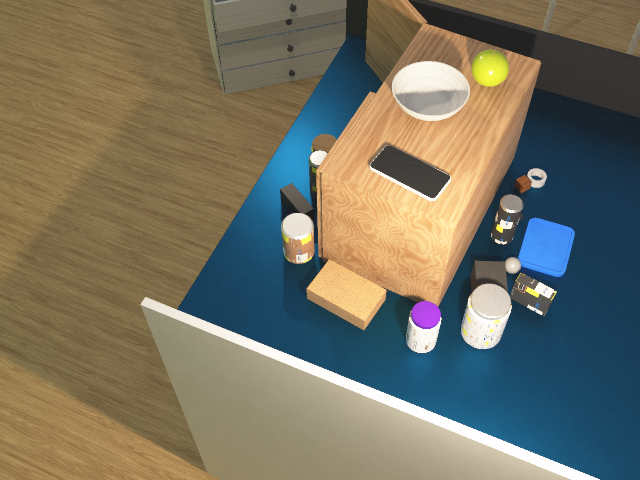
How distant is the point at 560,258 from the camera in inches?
73.18

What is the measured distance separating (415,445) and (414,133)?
0.643 m

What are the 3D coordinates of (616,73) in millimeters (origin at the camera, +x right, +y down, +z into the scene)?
(764, -429, 2036)

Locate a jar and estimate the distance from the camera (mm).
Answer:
(486, 316), 1618 mm

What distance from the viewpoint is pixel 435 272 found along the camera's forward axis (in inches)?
65.81

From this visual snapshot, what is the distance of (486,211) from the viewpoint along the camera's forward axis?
194.2 cm

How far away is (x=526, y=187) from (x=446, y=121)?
39.6cm

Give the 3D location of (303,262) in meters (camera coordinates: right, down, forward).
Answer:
(-0.039, 0.053, 1.857)

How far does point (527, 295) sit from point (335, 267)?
43.2cm

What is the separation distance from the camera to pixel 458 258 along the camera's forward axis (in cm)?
178.5

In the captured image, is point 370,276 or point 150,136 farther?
point 150,136

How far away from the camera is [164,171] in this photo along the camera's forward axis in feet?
10.622

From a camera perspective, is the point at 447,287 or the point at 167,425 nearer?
the point at 447,287

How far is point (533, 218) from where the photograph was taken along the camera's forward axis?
1.917 metres

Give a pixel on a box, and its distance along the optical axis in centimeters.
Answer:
[532, 294], 174.1 centimeters

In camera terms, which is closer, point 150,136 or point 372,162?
point 372,162

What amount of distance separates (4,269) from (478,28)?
76.80 inches

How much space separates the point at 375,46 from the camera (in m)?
2.146

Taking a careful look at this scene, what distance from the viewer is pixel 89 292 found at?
9.559ft
